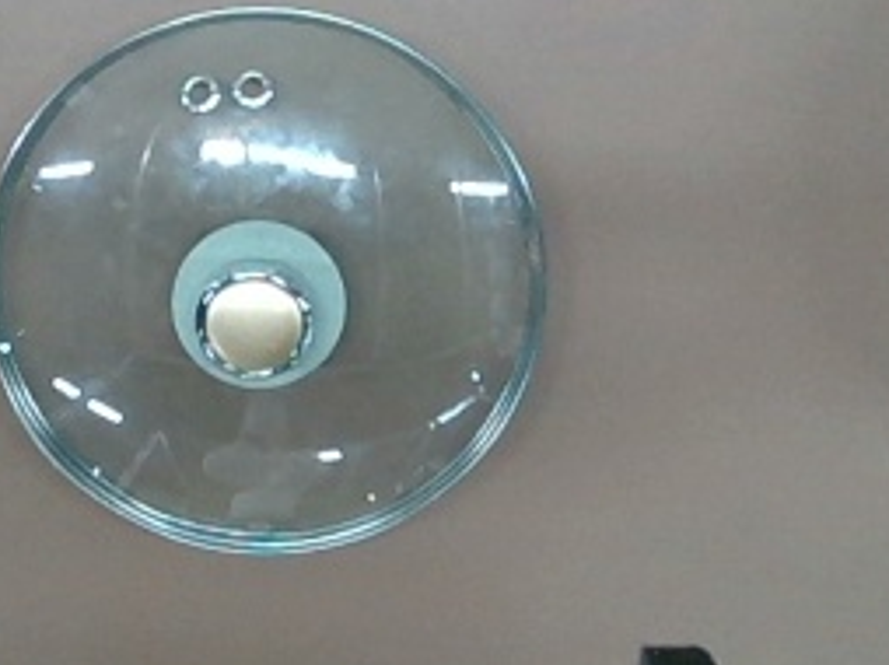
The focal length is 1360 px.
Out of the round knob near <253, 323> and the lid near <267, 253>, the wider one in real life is the lid.
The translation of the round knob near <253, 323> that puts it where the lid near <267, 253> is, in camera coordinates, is 5 millimeters to the right, 27 millimeters up and 17 millimeters forward.
